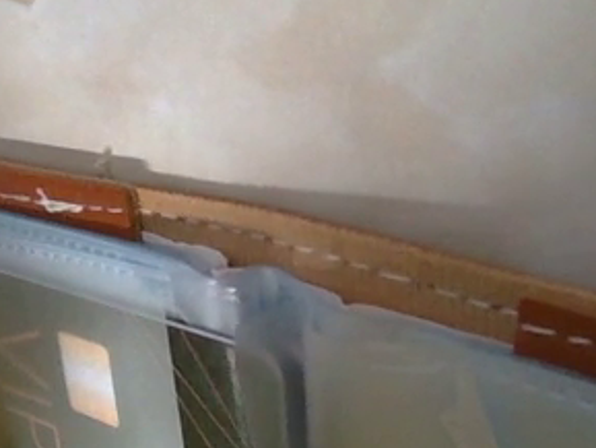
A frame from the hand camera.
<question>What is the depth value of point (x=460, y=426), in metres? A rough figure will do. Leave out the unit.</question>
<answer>0.07</answer>
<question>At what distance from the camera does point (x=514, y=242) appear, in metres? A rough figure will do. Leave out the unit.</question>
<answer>0.07</answer>
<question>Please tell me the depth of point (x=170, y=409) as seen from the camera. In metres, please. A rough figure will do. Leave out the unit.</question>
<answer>0.09</answer>
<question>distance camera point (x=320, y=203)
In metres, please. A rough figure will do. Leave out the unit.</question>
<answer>0.08</answer>
